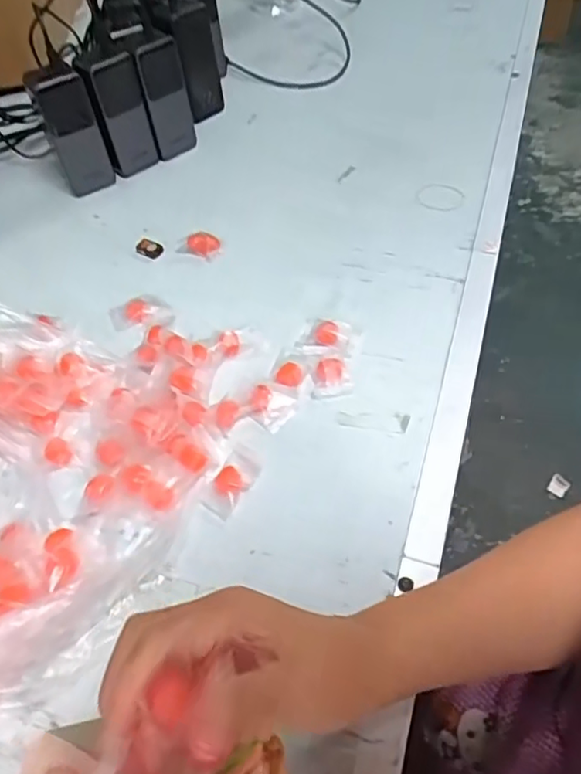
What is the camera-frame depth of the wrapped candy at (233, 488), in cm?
43.9
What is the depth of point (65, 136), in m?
0.658
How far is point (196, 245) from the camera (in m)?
0.611
